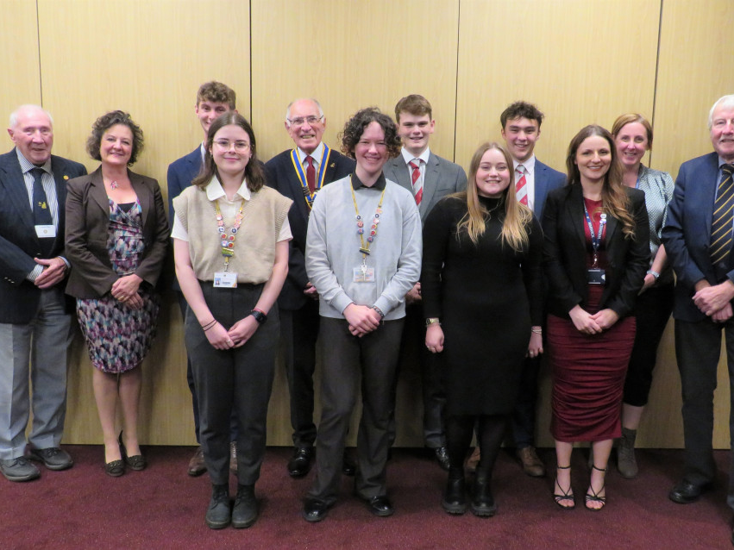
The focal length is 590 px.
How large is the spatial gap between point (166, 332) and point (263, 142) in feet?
4.16

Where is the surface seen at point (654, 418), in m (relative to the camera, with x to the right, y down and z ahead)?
(1.77, 0.89, 3.62)

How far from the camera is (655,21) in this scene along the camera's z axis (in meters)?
3.38

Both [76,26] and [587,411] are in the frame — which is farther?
[76,26]

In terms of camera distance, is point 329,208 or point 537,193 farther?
point 537,193

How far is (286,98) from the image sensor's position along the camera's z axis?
3431mm

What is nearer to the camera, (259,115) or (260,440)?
(260,440)

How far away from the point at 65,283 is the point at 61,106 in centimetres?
103

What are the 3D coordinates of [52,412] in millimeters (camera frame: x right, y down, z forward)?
(-1747, 764, 3349)

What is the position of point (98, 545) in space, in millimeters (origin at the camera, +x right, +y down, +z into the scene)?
(-1141, 1151, 2561)

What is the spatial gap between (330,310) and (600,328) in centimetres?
125

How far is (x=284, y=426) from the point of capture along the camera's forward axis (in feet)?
11.9

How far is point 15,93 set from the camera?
3429 mm

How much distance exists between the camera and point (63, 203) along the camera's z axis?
321cm

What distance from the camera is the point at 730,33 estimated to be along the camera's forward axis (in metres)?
3.36

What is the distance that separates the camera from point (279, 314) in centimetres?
322

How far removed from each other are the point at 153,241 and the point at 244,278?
3.14 feet

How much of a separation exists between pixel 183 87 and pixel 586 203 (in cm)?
231

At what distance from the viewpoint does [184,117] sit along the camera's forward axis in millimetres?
3454

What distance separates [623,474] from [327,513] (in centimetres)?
166

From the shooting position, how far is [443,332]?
2.70 meters
